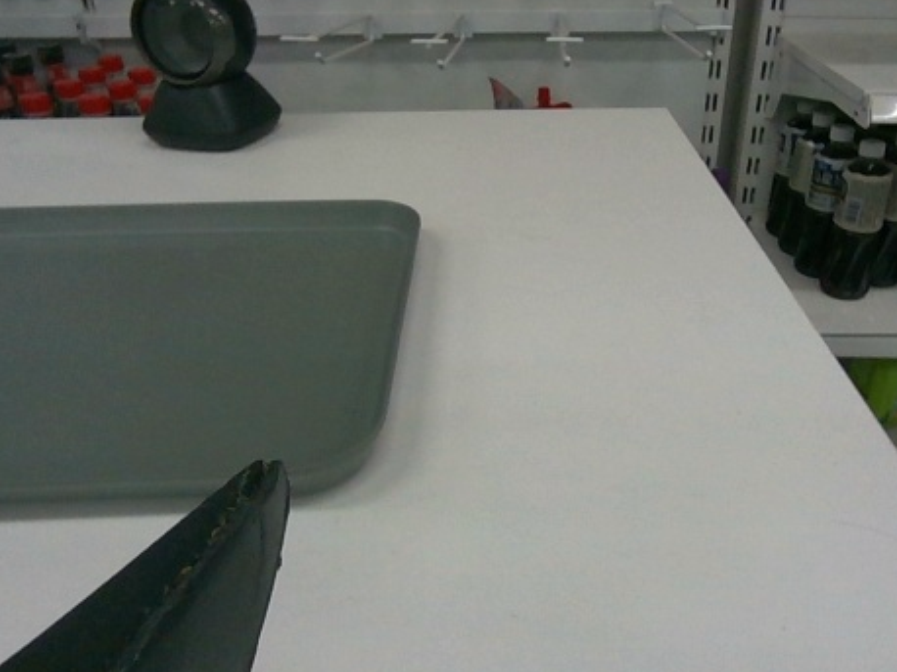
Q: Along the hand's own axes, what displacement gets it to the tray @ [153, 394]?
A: It's 18.1 centimeters left, 13.9 centimeters down and 20.4 centimeters forward in the gripper's frame.
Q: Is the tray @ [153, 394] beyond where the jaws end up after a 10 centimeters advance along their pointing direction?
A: Yes.
